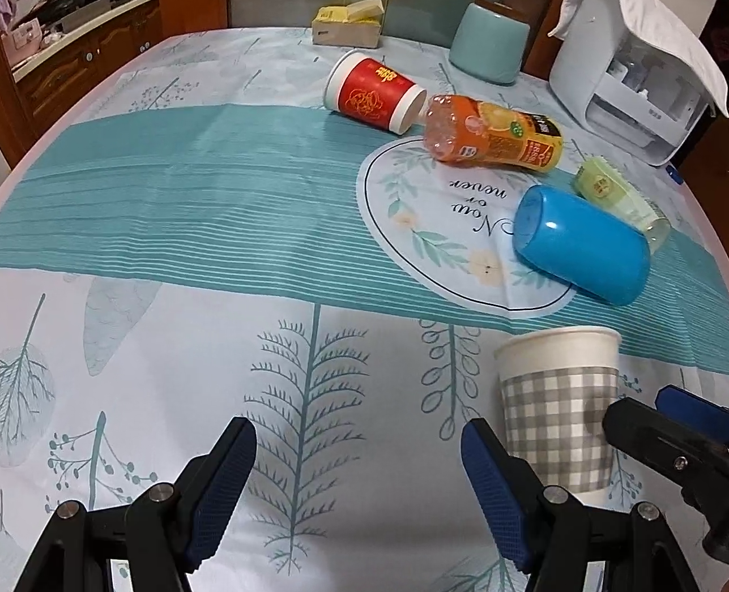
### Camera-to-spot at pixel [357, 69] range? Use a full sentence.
The spot at pixel [357, 69] is at a depth of 265 millimetres.

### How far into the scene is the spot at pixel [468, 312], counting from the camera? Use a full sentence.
The spot at pixel [468, 312] is at a depth of 214 millimetres.

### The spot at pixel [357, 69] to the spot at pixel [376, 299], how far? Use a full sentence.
Taking depth into account, the spot at pixel [357, 69] and the spot at pixel [376, 299] are 214 millimetres apart.

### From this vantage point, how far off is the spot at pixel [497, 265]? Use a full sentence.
The spot at pixel [497, 265] sits 240 millimetres from the camera.

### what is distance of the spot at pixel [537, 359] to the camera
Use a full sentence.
The range from the camera to the spot at pixel [537, 359] is 142 millimetres.

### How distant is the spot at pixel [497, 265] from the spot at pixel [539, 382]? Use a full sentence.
The distance separating the spot at pixel [539, 382] and the spot at pixel [497, 265] is roughly 118 millimetres.

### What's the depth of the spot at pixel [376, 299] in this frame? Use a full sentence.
The depth of the spot at pixel [376, 299] is 209 millimetres.

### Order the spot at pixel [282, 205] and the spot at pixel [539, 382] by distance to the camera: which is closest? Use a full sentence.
Out of the spot at pixel [282, 205] and the spot at pixel [539, 382], closest to the camera is the spot at pixel [539, 382].

